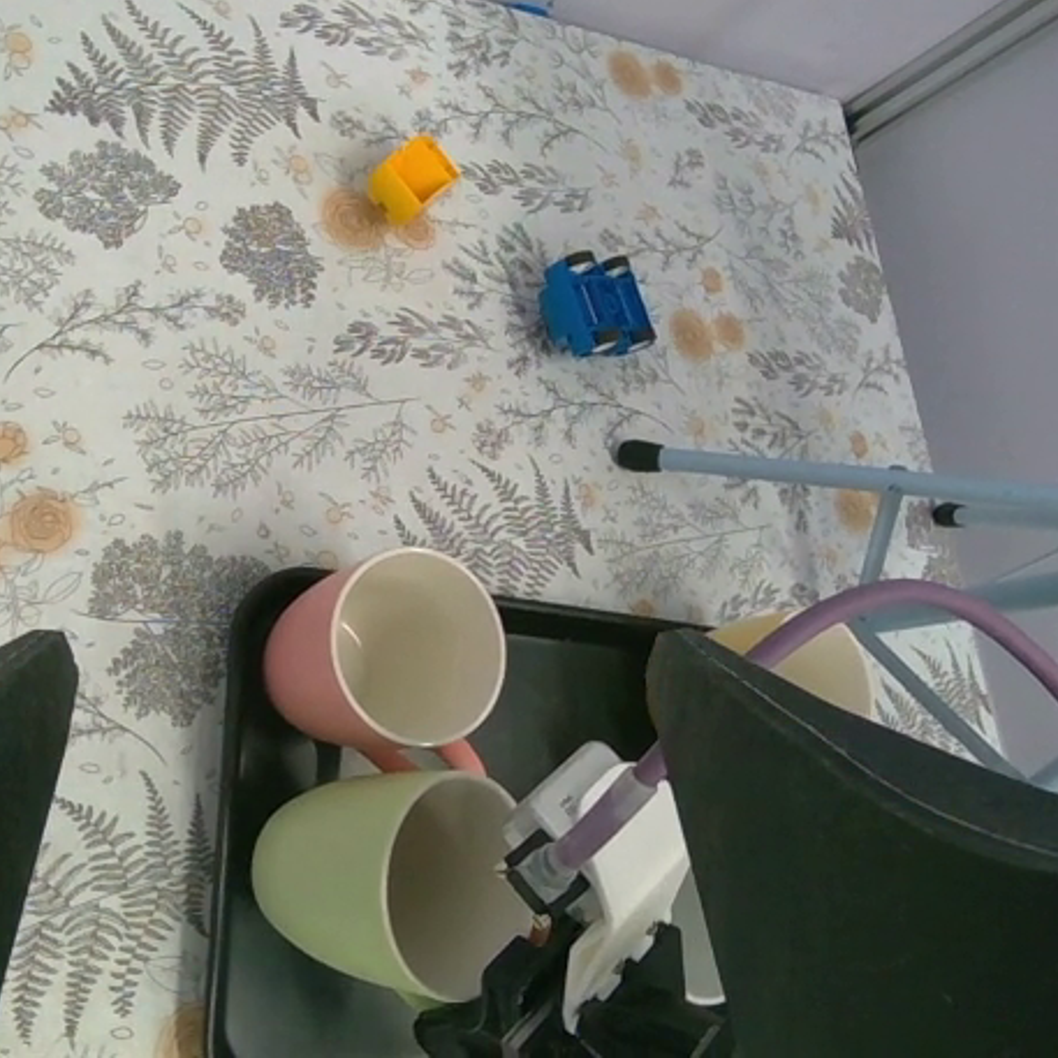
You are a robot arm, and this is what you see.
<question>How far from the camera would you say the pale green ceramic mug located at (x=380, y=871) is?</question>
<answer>34.8 centimeters</answer>
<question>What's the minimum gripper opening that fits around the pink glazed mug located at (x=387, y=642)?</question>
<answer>9.9 centimeters</answer>
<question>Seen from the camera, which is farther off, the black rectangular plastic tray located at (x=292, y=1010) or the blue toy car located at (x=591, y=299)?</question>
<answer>the blue toy car</answer>
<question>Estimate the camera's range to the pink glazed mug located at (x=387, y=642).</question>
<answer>46.9 centimeters</answer>
